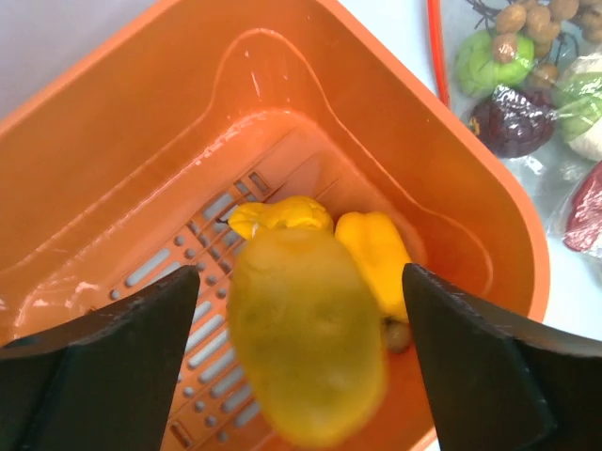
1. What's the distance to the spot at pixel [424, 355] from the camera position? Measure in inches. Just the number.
4.9
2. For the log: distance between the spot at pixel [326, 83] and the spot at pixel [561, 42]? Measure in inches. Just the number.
8.8
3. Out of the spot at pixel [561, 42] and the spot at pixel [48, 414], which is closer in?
spot at pixel [48, 414]
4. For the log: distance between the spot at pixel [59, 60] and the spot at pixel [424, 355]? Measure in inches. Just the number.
12.0
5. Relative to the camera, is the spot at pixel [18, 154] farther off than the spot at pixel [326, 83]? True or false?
false
